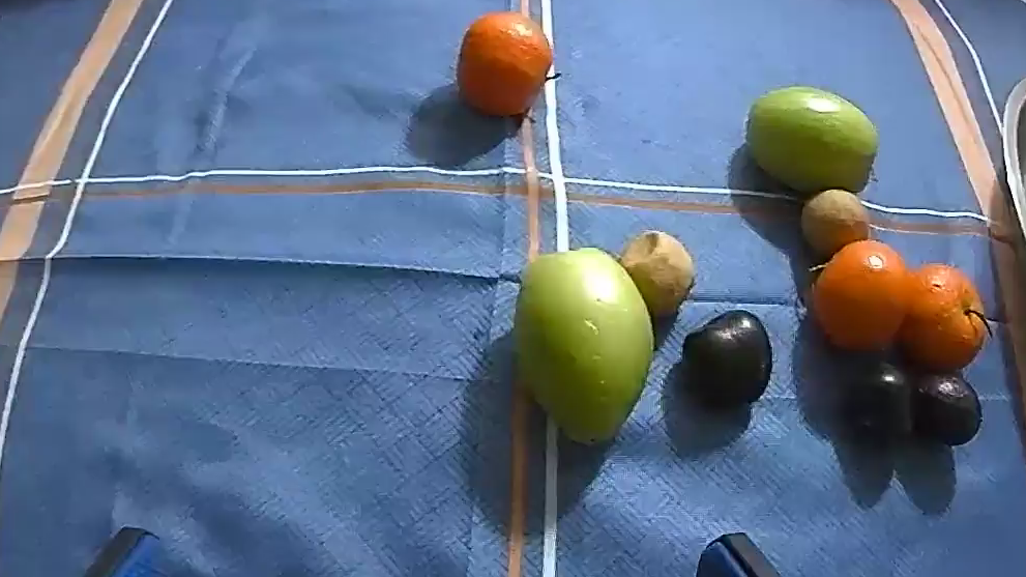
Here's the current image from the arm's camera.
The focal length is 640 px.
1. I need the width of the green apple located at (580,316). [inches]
~1.5 inches.
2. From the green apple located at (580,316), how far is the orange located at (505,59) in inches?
~4.0 inches.
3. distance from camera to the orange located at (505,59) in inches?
~8.0 inches.
